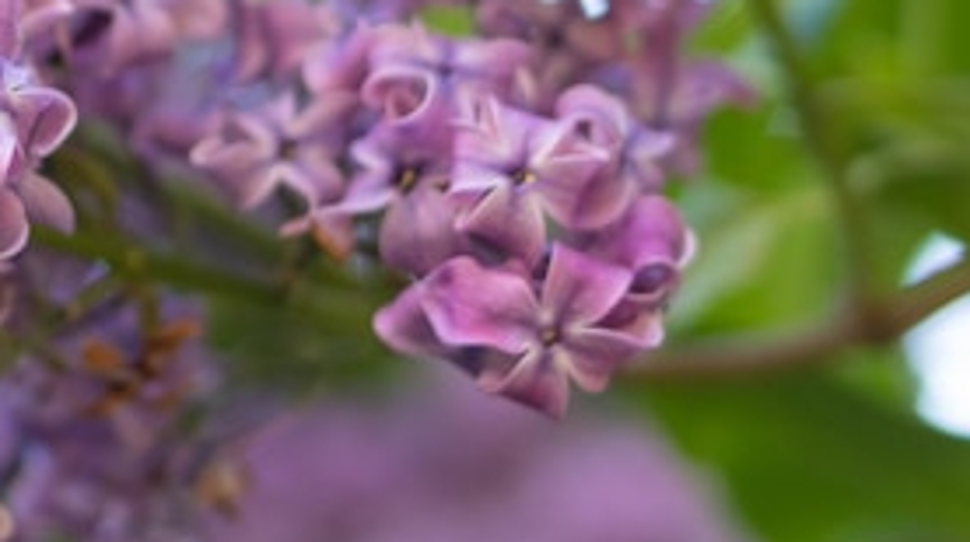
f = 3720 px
[request] How much distance separates the camera from the individual lilac floret @ (527,323) in centimeters? Leave out the unit.
[reply] 25.4
[request] What's the camera depth reading for pixel (782,400) in centimeters? Leave out the unit.
[reply] 34.6
[request] Please determine how far apart the green stem @ (162,267) and the individual lilac floret @ (527,323) are. I need it in centimeters. Leave out the unit.
[reply] 3.2
[request] Quick check: how far is pixel (782,400) from pixel (145,40) in centimeters? Leave out the unit.
[reply] 10.3
[request] What is the depth value of the green stem @ (162,267) in centimeters? Leave out the unit.
[reply] 27.4
[request] What's the depth of pixel (145,40) in this frame in centimeters? Leave out the unit.
[reply] 27.2
[request] From the camera, how far is pixel (239,85) in centimeters? Leave out the unit.
[reply] 28.0
[request] Does the gap between the lens and pixel (495,305) exceed 12 centimeters? Reply YES or NO.
[reply] YES
